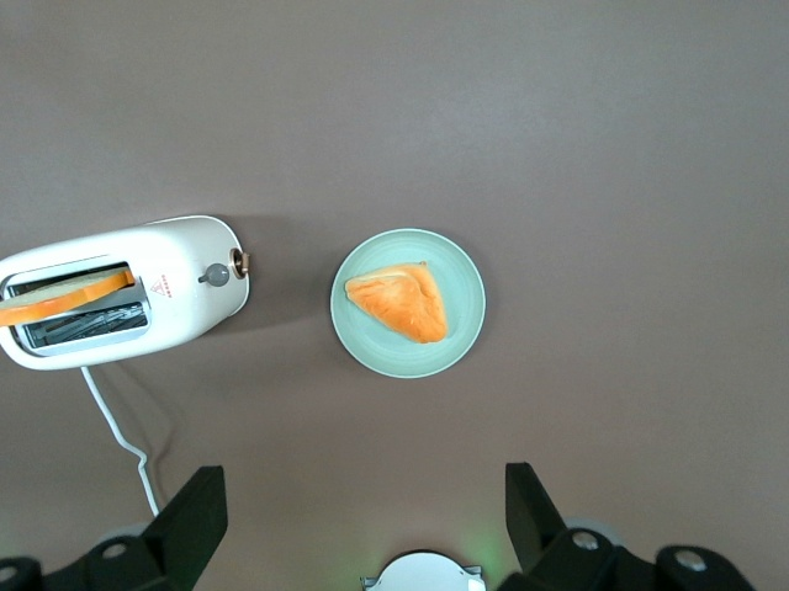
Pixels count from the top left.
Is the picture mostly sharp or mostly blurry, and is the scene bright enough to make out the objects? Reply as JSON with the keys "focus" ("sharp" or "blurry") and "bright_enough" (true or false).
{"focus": "sharp", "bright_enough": true}

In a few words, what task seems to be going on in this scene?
Toasting bread

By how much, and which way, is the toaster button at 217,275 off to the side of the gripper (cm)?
left by 18.0

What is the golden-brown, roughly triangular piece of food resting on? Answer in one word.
Plate

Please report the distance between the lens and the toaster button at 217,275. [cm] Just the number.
48.9

